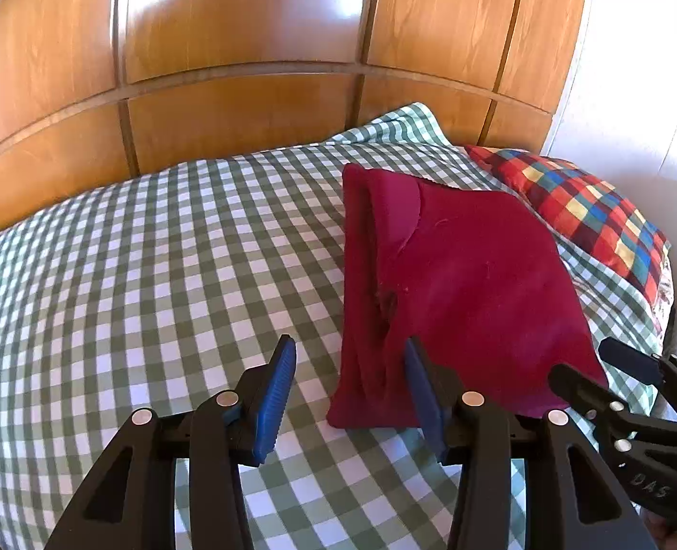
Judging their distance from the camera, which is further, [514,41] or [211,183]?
[514,41]

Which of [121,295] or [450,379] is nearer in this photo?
[450,379]

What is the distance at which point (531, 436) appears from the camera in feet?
0.201

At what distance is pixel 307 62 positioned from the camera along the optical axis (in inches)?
15.25

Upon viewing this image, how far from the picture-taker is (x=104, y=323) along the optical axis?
18.9 centimetres

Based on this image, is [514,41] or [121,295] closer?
[121,295]

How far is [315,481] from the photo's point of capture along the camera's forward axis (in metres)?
0.139

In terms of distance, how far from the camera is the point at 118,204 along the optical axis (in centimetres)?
29.9

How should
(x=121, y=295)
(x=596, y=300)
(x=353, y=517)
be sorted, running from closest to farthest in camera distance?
(x=353, y=517)
(x=121, y=295)
(x=596, y=300)

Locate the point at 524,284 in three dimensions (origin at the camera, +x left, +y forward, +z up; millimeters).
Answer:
(-135, 185, -7)

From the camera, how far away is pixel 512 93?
0.583 meters

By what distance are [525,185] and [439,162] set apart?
16.2cm

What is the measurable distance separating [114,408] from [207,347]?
8.8 centimetres

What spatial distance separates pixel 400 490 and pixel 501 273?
16.1 centimetres

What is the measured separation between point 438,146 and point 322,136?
0.239 meters

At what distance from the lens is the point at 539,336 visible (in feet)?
0.527

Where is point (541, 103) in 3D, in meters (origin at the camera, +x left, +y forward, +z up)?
(-0.625, 0.642, 0.530)

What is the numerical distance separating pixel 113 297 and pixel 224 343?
12.2cm

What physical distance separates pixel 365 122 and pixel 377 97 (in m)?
0.058

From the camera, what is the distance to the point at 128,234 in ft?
0.879

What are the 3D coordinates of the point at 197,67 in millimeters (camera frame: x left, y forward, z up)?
(210, 317, 300)

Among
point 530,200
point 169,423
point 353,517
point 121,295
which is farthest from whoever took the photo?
point 530,200

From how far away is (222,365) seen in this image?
18.5cm
